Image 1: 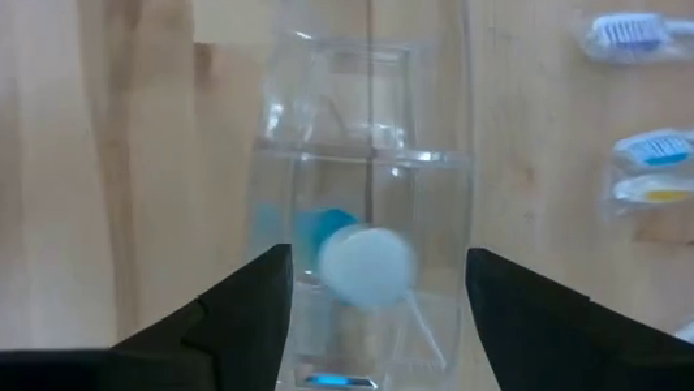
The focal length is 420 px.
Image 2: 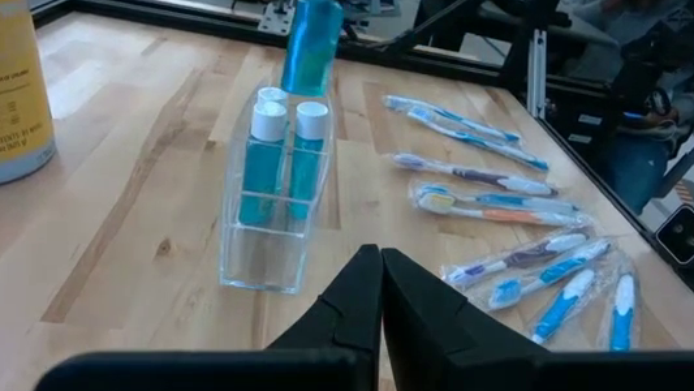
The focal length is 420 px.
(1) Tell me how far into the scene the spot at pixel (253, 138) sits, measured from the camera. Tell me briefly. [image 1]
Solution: It's 21.4 centimeters away.
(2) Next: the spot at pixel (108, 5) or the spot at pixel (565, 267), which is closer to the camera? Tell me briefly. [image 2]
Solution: The spot at pixel (565, 267), by the look of it.
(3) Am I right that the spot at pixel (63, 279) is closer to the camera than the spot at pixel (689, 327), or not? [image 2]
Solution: yes
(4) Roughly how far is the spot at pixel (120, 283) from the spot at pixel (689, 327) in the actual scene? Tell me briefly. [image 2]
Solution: Around 43.0 centimeters, point to point.
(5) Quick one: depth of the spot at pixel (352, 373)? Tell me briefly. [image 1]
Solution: 21.6 centimeters, roughly.
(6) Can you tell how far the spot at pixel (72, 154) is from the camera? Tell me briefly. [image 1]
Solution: Roughly 21.5 centimeters.
